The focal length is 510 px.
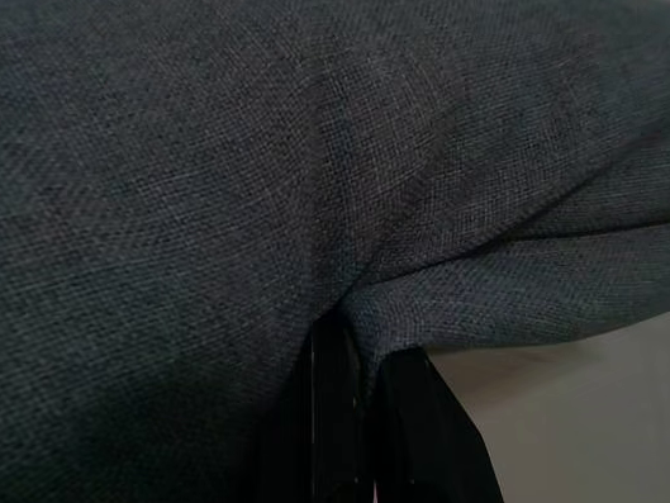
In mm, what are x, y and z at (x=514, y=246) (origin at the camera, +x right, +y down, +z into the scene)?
(35, -1, 101)

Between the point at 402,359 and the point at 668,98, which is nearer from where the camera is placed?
the point at 402,359

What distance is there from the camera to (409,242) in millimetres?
93

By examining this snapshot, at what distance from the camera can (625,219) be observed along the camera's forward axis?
10.9cm

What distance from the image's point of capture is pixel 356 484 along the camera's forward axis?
0.07 meters

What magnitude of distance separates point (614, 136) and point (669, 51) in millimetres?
28

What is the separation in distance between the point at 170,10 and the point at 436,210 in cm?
5.4

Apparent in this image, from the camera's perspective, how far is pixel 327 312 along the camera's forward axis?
8.8 centimetres

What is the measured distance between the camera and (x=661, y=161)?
110 millimetres

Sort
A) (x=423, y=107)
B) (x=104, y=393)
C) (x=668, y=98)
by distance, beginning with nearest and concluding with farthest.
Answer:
(x=104, y=393) < (x=423, y=107) < (x=668, y=98)

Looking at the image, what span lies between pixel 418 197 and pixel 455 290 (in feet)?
0.06

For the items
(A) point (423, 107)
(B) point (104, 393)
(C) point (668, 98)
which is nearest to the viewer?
(B) point (104, 393)

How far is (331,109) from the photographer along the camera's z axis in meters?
0.08

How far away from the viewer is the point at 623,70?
0.360 ft

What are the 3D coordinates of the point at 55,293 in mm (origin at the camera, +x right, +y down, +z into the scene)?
(-33, 5, 59)

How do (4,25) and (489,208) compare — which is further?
(489,208)

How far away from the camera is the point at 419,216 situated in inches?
3.61

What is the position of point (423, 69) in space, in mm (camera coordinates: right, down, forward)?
(15, -31, 88)

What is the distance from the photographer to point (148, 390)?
0.208 feet

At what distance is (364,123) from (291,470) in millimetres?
52

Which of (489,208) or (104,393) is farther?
(489,208)

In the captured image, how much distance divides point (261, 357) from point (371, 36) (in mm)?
55

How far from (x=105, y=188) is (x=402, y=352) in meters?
0.05
